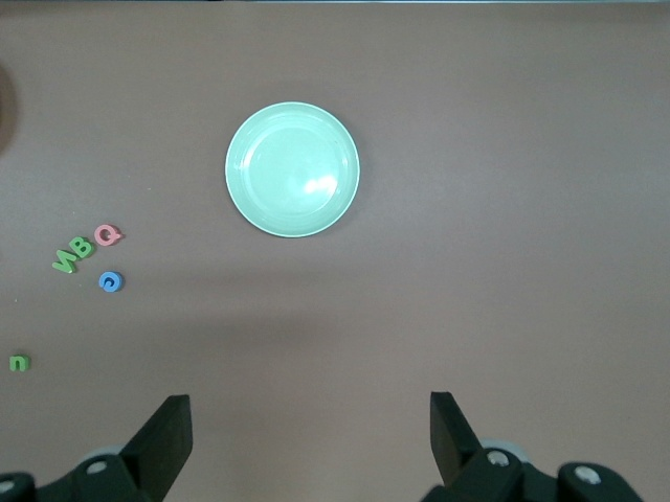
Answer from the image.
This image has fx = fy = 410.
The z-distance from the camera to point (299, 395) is 643 mm.
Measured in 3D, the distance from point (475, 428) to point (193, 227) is 551 mm.
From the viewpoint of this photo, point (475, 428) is 648 mm away.
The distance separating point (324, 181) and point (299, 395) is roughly 340 mm.
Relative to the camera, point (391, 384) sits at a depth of 643 mm.
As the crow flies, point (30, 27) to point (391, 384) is 775 mm.
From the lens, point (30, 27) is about 606 mm away.
